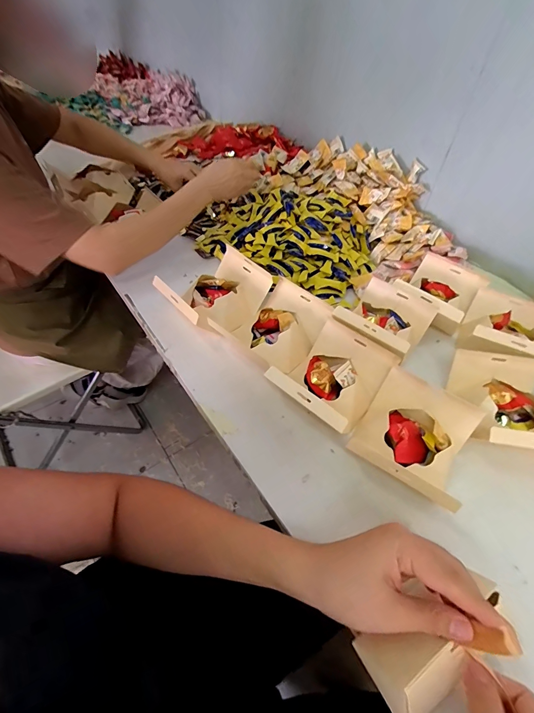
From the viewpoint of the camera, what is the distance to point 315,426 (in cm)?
48.8

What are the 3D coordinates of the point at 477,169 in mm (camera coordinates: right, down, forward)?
(427, -379, 696)

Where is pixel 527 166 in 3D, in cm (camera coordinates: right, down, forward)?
(47.8, -34.9, 62.9)

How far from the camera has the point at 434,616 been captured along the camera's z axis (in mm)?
272

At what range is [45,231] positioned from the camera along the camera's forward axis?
53.2 centimetres

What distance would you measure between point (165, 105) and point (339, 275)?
118.4cm

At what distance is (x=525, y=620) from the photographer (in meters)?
0.351

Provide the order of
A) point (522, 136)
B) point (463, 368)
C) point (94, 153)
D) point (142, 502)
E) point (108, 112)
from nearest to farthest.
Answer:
point (142, 502) < point (463, 368) < point (522, 136) < point (94, 153) < point (108, 112)

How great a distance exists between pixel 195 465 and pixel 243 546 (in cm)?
84.0

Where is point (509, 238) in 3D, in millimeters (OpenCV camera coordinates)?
(489, -239, 691)

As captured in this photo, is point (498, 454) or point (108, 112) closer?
point (498, 454)

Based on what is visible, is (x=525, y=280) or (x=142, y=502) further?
(x=525, y=280)

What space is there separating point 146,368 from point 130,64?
168.3 centimetres

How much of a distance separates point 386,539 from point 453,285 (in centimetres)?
52.5

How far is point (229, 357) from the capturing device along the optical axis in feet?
1.790

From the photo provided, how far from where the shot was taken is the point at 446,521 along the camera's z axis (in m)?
0.409

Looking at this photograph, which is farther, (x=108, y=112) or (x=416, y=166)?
(x=108, y=112)

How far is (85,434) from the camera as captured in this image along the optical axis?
118.7 cm

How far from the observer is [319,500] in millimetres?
415

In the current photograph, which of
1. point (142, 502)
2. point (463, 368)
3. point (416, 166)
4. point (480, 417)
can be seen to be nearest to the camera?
point (142, 502)

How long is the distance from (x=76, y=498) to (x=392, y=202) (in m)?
0.833

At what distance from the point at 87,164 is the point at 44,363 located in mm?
525

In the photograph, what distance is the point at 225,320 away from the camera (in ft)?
1.944
